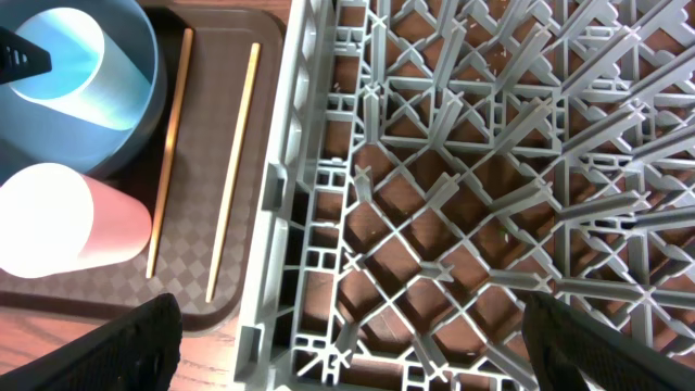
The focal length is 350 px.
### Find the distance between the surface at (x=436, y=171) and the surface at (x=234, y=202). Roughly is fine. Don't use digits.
one hundred seventy-six millimetres

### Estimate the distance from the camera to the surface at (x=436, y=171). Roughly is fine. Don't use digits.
two hundred ninety-nine millimetres

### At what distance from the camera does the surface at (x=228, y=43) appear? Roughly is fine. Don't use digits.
three hundred forty-one millimetres

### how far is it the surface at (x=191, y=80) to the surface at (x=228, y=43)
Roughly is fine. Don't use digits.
fifty-one millimetres

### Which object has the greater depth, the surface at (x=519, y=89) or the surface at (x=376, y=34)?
the surface at (x=519, y=89)

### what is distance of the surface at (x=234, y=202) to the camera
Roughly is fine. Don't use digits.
three hundred eight millimetres

